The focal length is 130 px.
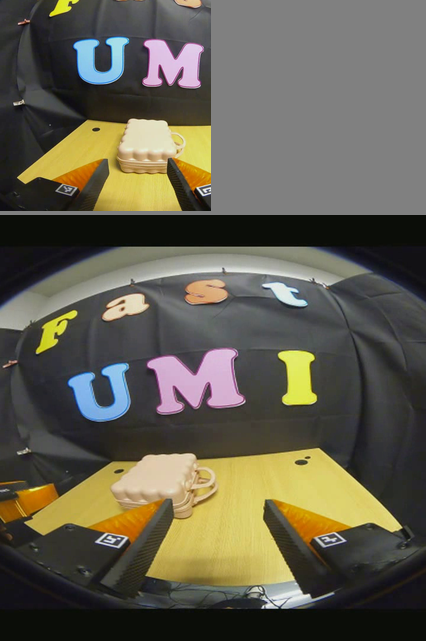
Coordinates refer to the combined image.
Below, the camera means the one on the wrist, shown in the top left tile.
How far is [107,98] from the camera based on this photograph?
838 mm

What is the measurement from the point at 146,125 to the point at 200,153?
13.52 inches

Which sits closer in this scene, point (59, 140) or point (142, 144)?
point (142, 144)

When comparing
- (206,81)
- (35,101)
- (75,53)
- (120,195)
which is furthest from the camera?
(35,101)

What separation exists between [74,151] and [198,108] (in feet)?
2.68

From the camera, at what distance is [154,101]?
29.47 inches

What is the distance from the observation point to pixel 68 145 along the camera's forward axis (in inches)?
27.14

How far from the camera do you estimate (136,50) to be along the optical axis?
0.64 metres

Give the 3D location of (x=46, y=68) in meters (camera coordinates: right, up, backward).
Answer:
(-0.469, 0.296, -0.859)

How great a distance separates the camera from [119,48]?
64.8cm

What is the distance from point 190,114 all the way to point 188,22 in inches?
26.99

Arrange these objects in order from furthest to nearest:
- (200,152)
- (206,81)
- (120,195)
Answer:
(206,81) → (200,152) → (120,195)

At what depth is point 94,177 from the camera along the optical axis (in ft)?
0.35

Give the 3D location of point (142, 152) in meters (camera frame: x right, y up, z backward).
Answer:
(0.117, -0.182, -0.395)

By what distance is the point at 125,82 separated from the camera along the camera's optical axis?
73.4cm

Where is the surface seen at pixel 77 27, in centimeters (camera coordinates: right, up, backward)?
(-22.3, 55.1, -66.9)

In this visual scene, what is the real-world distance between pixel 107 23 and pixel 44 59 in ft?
1.77

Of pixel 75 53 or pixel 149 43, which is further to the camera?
pixel 75 53

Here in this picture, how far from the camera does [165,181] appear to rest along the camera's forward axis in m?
0.37

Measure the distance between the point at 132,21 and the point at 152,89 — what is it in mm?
484

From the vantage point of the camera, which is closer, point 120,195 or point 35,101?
point 120,195

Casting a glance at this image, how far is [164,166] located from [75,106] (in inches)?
30.04

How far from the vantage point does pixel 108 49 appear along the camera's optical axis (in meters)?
0.68
